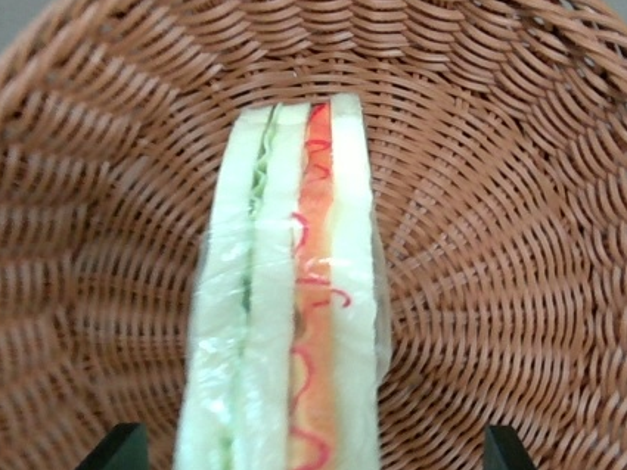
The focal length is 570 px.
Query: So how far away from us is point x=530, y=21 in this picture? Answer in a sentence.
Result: The distance between the lens and point x=530, y=21 is 0.190 m.
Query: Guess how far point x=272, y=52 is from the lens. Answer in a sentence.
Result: The depth of point x=272, y=52 is 0.227 m.
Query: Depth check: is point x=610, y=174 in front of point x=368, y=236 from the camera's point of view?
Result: No.
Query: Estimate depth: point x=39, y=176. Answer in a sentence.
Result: From where the picture was taken, point x=39, y=176 is about 0.218 m away.
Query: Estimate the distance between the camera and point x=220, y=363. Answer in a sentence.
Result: The image puts point x=220, y=363 at a depth of 0.145 m.
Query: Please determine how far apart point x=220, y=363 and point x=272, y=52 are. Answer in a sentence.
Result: Between point x=220, y=363 and point x=272, y=52, the distance is 0.133 m.
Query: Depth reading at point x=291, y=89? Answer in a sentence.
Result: The range from the camera to point x=291, y=89 is 0.231 m.
